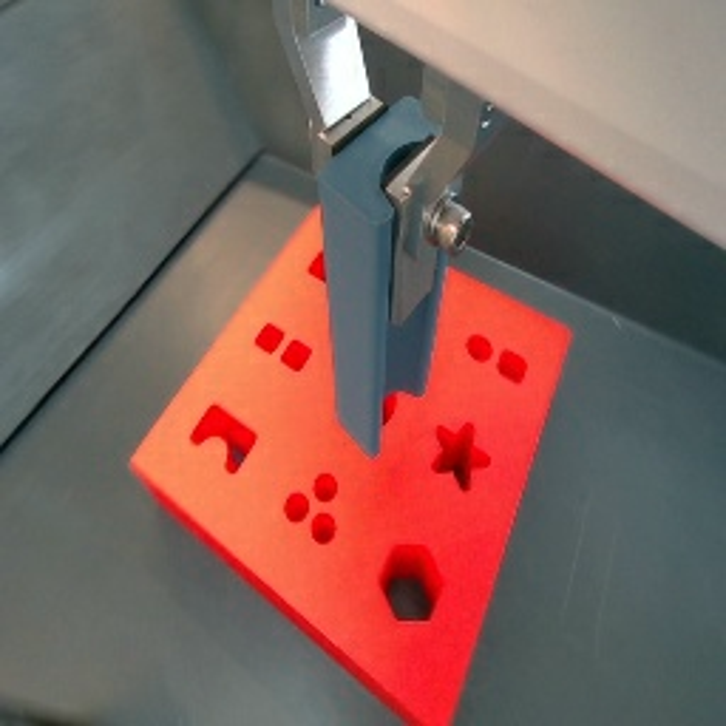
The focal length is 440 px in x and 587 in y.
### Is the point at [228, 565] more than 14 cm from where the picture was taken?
yes

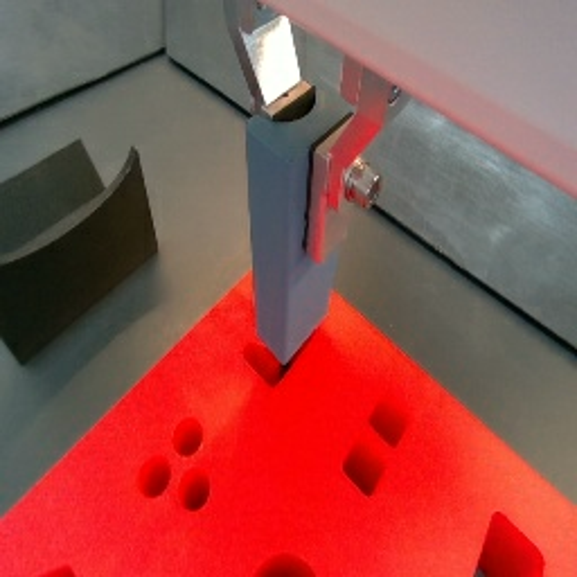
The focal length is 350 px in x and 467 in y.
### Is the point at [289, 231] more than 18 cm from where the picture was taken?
no

